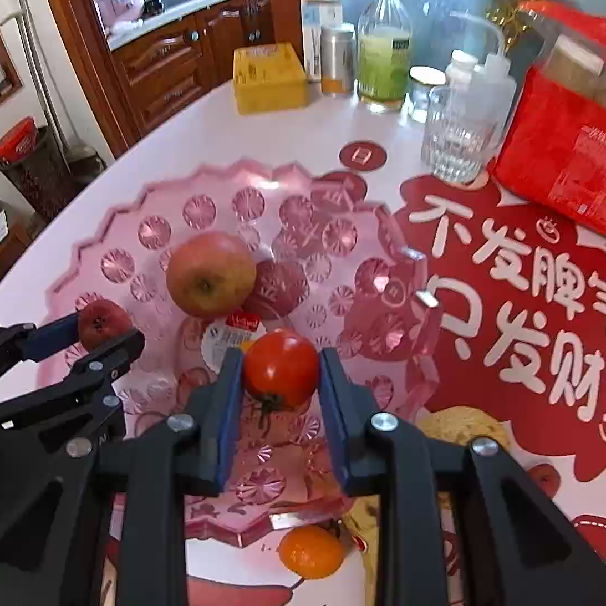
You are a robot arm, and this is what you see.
> Treating the image as a 2D array with row 0 at the bottom, is the red tomato at pixel column 280, row 368 in a lower-numbered row than the squeeze bottle at pixel column 493, row 77?
[1] yes
[2] no
1
> A person stands across from the camera looking straight at it. To that person, is the small dark-red fruit at pixel column 102, row 324 on the right or left side of the green-labelled bottle at pixel column 383, row 49?
[1] right
[2] left
1
> If an object sitting exactly at the photo's centre swapped places with the small dark-red fruit at pixel column 102, row 324, which way would the small dark-red fruit at pixel column 102, row 324 move, left or right?
[1] right
[2] left
1
> Suppose a calibration error shifted a marker from the squeeze bottle at pixel column 493, row 77 to the green-labelled bottle at pixel column 383, row 49. In which direction is the shift, right or left?
[1] right
[2] left
2
> Someone behind the camera is looking at the squeeze bottle at pixel column 493, row 77. Which way should they turn their head to see the red tomato at pixel column 280, row 368, left or right?
[1] right
[2] left
2
